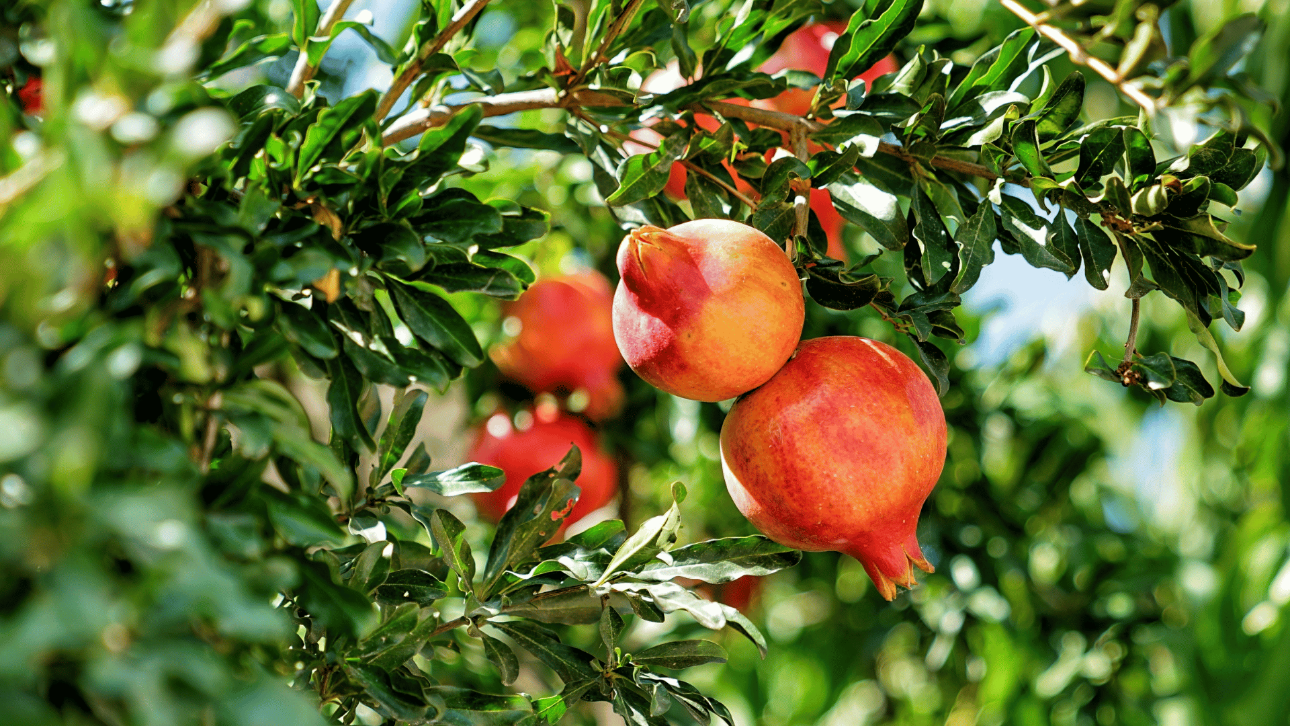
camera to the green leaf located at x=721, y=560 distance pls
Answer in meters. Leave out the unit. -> 0.461
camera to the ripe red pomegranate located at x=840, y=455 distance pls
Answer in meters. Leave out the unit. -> 0.447
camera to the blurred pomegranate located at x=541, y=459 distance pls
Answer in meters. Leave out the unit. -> 0.738
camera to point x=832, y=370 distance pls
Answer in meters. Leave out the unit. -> 0.460
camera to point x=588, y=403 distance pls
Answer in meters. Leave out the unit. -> 0.816
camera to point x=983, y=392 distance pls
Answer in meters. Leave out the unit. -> 0.871
